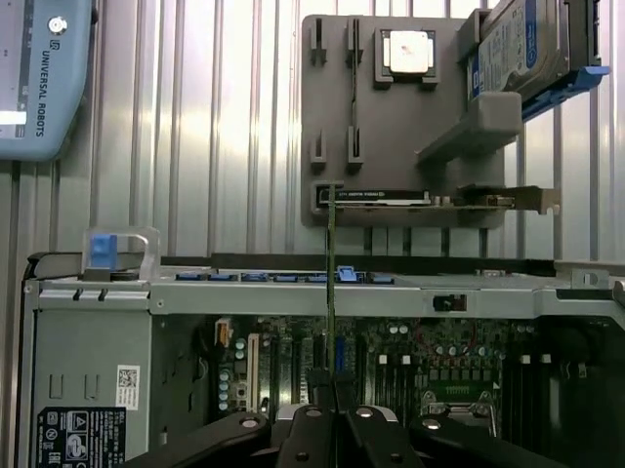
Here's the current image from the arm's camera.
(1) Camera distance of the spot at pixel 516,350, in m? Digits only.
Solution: 0.371
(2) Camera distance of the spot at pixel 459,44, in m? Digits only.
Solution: 0.391
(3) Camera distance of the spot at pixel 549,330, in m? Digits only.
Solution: 0.374
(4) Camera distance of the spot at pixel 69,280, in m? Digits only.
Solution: 0.225
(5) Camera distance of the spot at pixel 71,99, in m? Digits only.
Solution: 0.349
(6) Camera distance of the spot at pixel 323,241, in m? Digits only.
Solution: 0.390
